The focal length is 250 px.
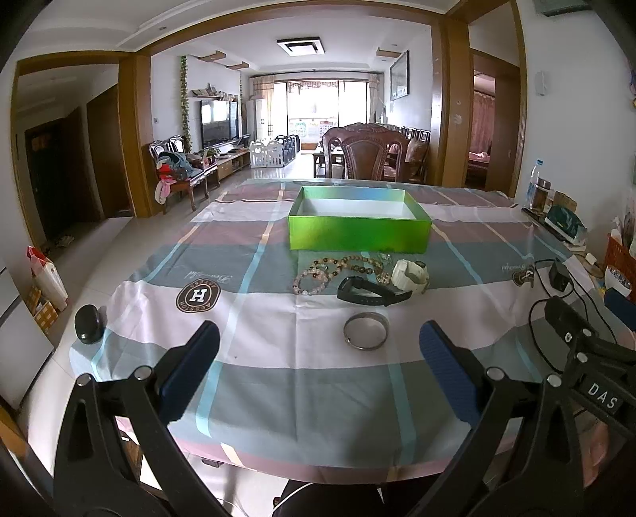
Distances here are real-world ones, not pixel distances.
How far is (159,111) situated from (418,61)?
378.8cm

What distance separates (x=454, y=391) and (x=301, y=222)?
0.399m

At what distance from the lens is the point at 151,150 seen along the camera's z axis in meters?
2.445

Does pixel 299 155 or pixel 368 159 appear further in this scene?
pixel 299 155

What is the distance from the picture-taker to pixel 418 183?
103.16 inches

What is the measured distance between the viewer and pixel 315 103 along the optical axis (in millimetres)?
5211

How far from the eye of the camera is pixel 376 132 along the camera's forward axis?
113.8 cm

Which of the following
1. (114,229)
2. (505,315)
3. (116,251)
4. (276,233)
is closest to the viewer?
(505,315)

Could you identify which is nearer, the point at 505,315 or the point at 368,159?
the point at 505,315

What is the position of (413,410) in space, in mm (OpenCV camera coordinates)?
(99, 165, 202)

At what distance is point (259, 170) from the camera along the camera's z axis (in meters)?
4.590

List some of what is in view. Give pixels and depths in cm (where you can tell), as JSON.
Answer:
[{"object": "black oval case", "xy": [88, 323]}, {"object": "silver bangle", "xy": [365, 330]}, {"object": "black band", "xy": [373, 292]}, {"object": "checked cloth", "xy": [278, 377], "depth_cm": 24.5}, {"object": "open green box", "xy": [359, 232], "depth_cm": 45.1}, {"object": "white watch", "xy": [411, 275], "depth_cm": 37.3}]

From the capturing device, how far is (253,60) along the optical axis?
3.921m

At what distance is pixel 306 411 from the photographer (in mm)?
210

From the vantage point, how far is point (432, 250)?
18.77 inches

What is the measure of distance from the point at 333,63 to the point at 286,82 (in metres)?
1.257

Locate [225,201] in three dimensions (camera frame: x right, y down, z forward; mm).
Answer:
(-300, -162, 735)

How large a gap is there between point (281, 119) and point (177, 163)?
12.022ft
